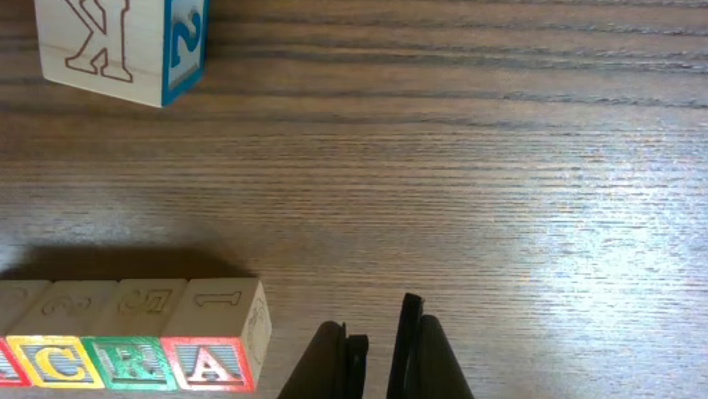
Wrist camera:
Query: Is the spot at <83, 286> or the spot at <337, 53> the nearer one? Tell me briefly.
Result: The spot at <337, 53>, it seems.
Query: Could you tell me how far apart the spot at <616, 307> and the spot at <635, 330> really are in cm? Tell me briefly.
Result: About 1.6 cm.
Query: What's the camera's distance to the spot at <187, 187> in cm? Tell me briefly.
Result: Around 16.0 cm.
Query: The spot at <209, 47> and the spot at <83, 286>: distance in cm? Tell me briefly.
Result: They're about 11.7 cm apart.
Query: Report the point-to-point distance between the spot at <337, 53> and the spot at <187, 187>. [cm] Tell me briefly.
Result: It's about 7.3 cm.
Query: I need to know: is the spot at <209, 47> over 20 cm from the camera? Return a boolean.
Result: False
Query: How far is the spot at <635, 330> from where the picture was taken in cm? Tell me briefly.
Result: I'd estimate 18.3 cm.
